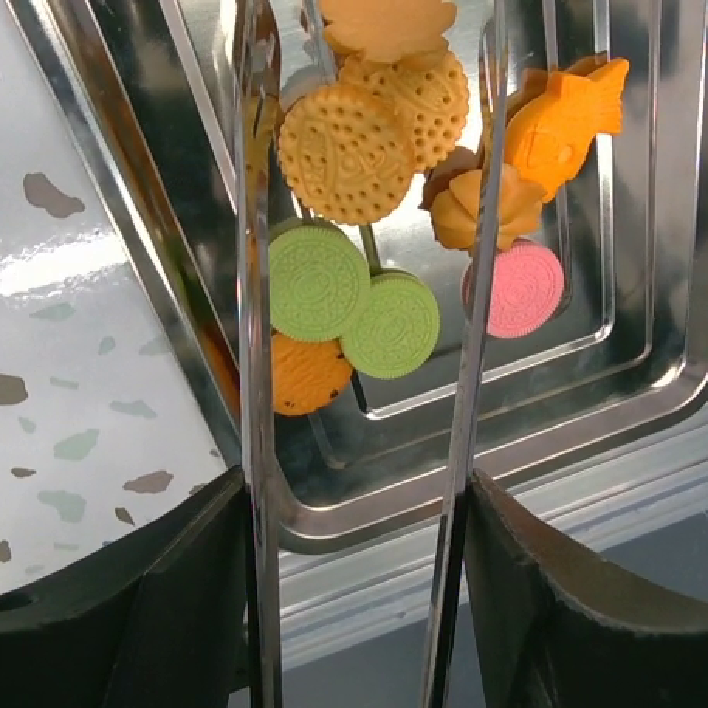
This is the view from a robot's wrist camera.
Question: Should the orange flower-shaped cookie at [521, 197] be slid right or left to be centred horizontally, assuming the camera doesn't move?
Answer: left

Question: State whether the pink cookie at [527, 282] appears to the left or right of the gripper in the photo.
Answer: right

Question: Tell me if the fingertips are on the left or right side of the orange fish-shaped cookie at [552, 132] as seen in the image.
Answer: left

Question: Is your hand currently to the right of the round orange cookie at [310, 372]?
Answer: yes

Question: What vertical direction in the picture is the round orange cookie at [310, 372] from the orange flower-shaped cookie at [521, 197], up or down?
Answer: down

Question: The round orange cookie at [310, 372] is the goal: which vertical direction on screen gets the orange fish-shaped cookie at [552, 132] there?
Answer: down

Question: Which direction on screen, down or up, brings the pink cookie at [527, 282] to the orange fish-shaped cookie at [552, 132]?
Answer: up

